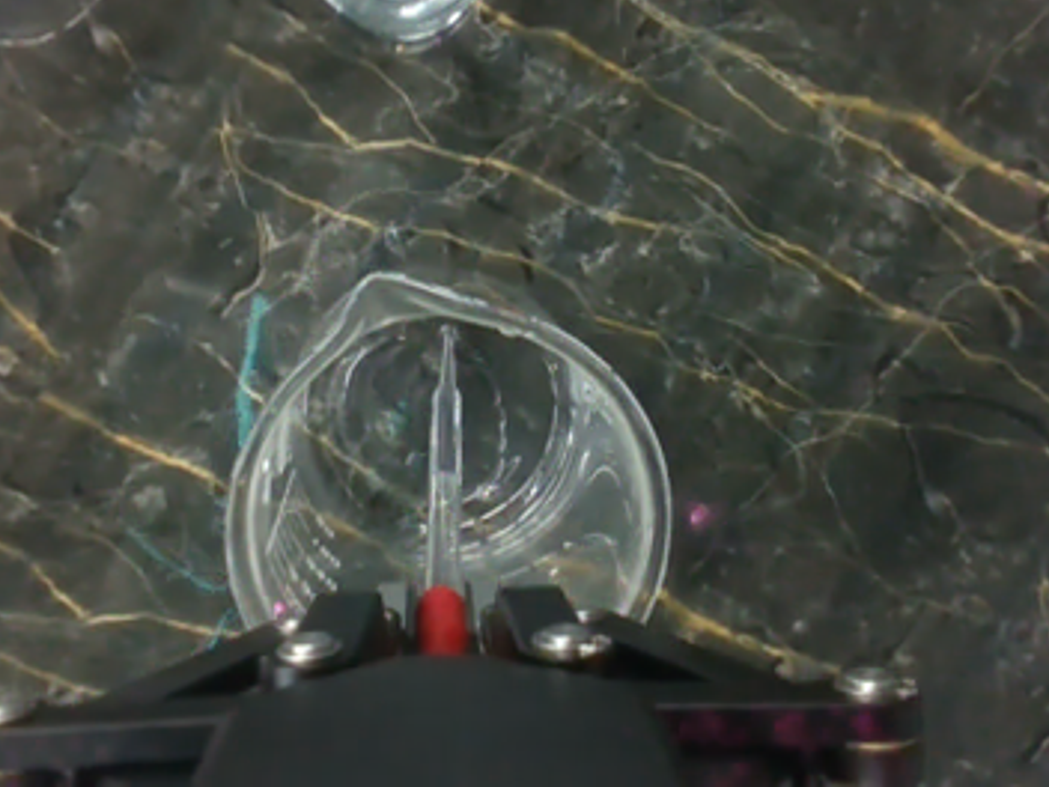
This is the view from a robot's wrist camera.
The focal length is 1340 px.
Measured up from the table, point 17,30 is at 0.0 inches.
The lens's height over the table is 14.2 inches.
